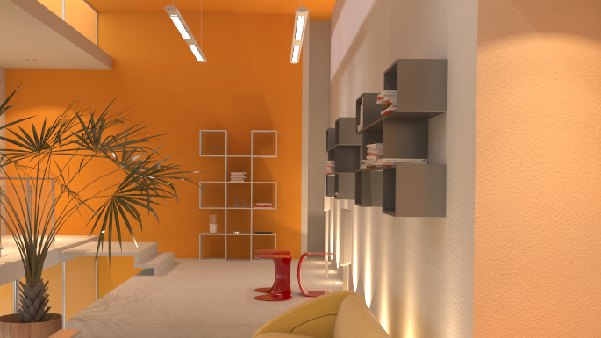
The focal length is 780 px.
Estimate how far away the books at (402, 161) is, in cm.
414.2
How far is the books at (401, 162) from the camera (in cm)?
413.0
